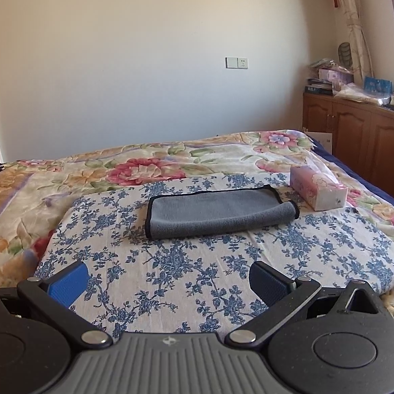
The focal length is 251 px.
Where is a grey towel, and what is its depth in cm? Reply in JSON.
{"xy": [218, 215], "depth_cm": 48.4}
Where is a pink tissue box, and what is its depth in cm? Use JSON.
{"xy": [320, 191], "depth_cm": 46.2}
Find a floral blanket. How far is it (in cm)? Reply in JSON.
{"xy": [0, 201], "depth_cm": 62.1}
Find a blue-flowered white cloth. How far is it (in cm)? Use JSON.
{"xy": [202, 275], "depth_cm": 35.0}
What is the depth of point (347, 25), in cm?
109.4
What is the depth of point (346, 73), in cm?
128.2
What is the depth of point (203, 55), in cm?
151.6
